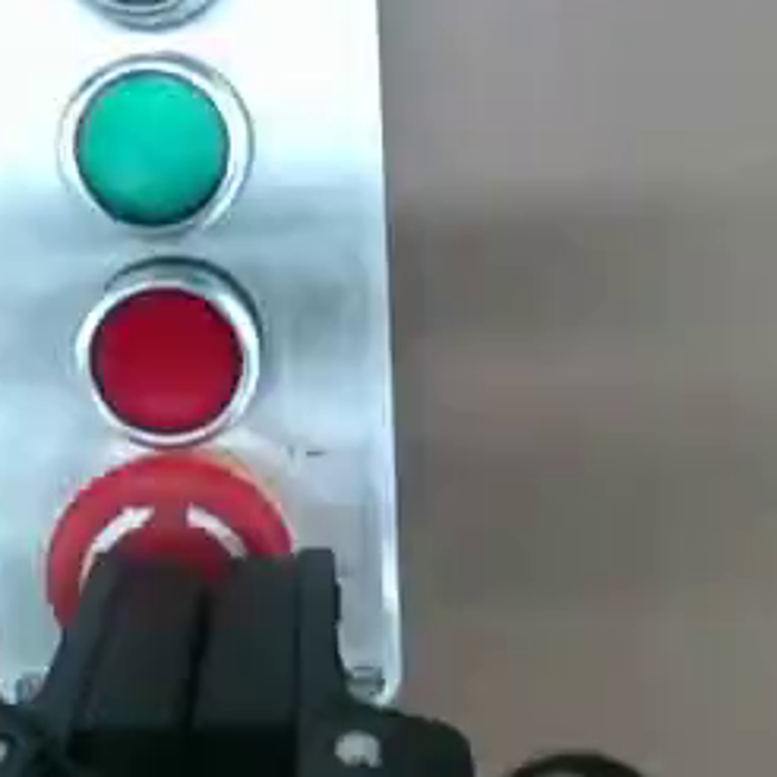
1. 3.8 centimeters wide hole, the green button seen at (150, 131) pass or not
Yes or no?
Yes.
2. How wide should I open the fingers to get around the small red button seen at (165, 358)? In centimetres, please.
Roughly 2.4 centimeters.
